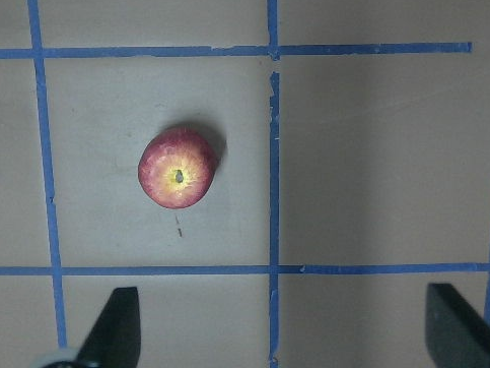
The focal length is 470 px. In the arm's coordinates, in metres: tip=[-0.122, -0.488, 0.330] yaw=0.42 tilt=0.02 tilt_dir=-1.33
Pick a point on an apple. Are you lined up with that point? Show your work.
Apple: at (178, 162)
Where the gripper would land: (258, 137)
Error right in the image: about -0.075 m
Error up in the image: about -0.011 m
Image right, in the arm's axes = (cos(yaw), sin(yaw)) = (cos(0.42), sin(0.42)) = (0.913, 0.408)
Image up, in the arm's axes = (-sin(yaw), cos(yaw)) = (-0.408, 0.913)
Move = error right * image right + error up * image up = -0.075 * (0.913, 0.408) + (-0.011) * (-0.408, 0.913) = (-0.064, -0.041) m
Goal = tip + move = (-0.122, -0.488) + (-0.064, -0.041) = (-0.186, -0.529) m
Length of the move = sqrt((-0.064)^2 + (-0.041)^2) = 0.076 m
Lined up (within 0.02 m)? 0.076 >= 0.02, so no
